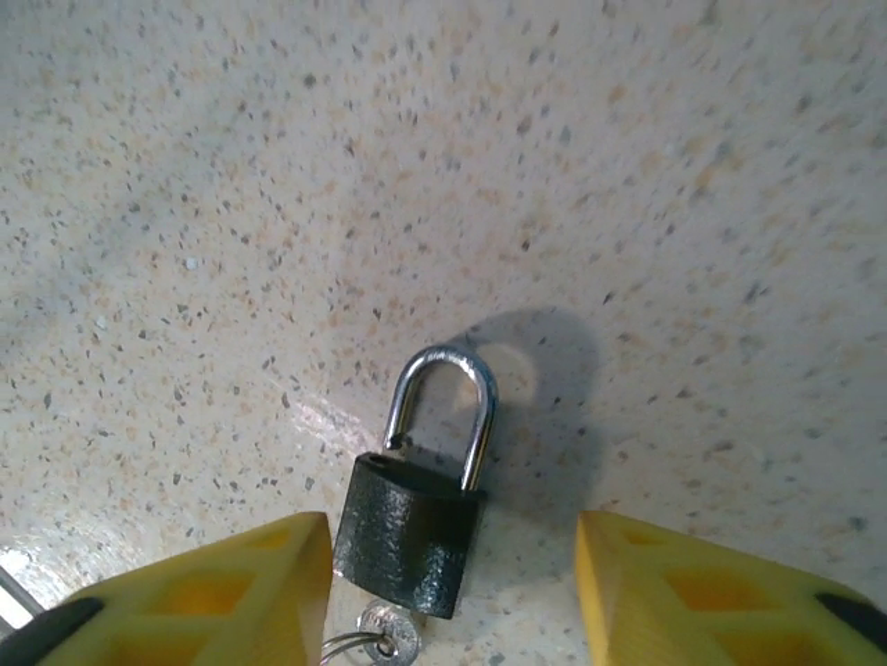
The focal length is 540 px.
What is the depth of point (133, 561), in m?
0.165
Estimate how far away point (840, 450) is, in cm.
10.1
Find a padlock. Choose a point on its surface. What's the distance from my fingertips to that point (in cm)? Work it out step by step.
Where the fingertips would meet: pixel (453, 540), depth ~ 9.3 cm
Padlock: pixel (413, 533), depth ~ 11.4 cm
Ahead = object depth - fingertip depth = 11.4 - 9.3 = 2.1 cm
Right of the fingertips ~ -0.8 cm
Down from the fingertips ~ 0.6 cm
Total distance = sqrt(ahead**2 + right**2 + down**2) = sqrt(2.1**2 + (-0.8)**2 + 0.6**2) = 2.3 cm
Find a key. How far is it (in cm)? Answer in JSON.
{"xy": [394, 641], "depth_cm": 13.2}
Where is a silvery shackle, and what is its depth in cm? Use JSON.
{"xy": [444, 396], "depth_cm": 13.0}
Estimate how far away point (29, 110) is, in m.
0.188
